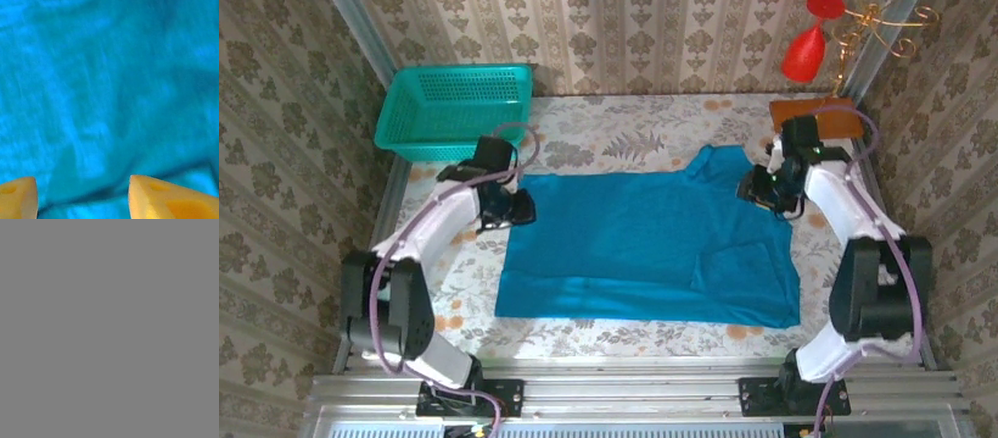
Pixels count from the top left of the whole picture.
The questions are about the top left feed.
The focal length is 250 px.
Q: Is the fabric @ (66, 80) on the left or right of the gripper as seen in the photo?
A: Left for the fabric @ (66, 80).
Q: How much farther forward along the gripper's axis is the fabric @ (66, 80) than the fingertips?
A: About 5 in along the axis.
